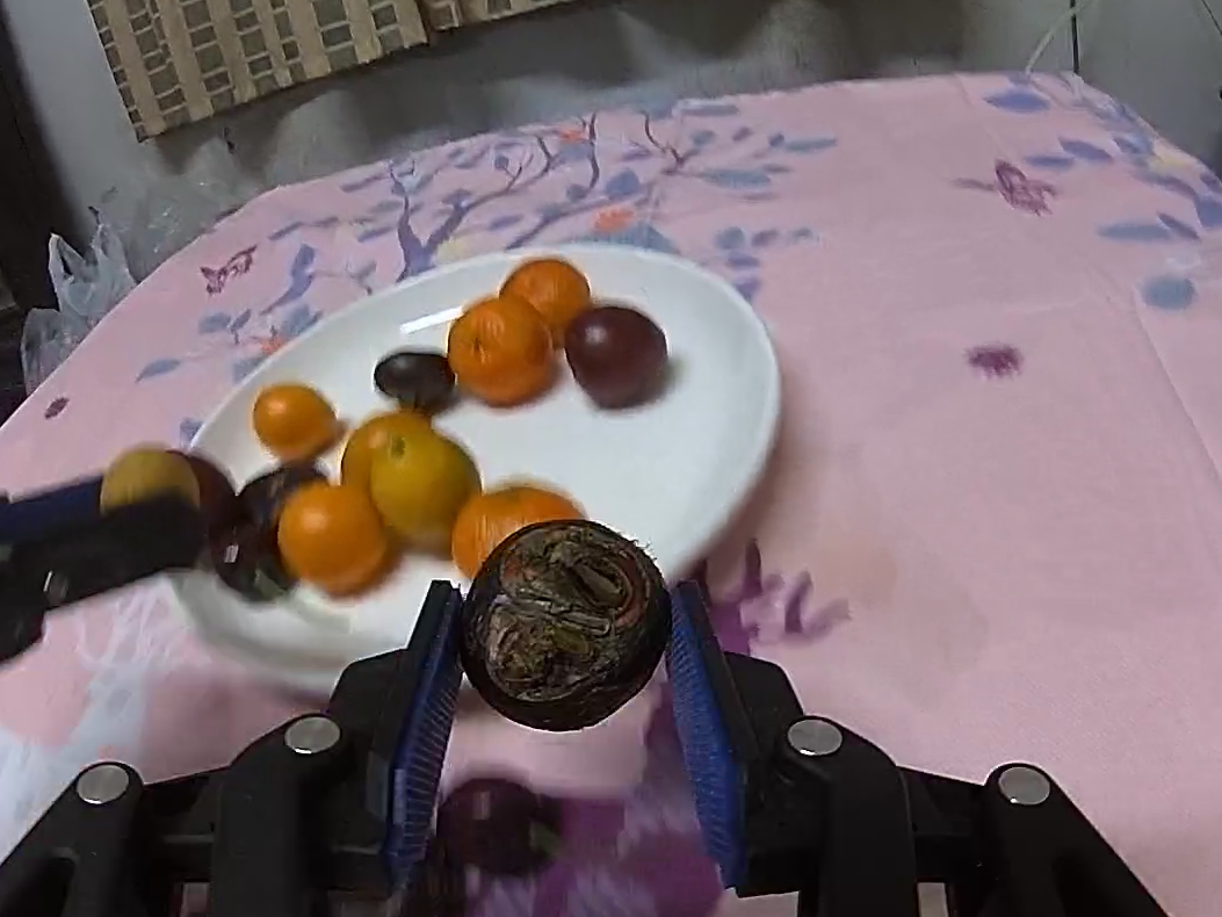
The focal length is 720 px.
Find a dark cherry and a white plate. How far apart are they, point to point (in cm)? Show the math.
Dark cherry: at (616, 346), depth ≈ 27.3 cm
White plate: at (662, 471), depth ≈ 25.6 cm
Gap in the image plane ≈ 4.9 cm
Depth gap = 27.3 − 25.6 = 1.7 cm
Straight-line distance = √(gap in the image plane² + depth gap²) = √(4.9² + 1.7²) = 5.2 cm
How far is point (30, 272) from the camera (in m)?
1.262
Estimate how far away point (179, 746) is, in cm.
21.0
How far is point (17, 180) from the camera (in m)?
1.180
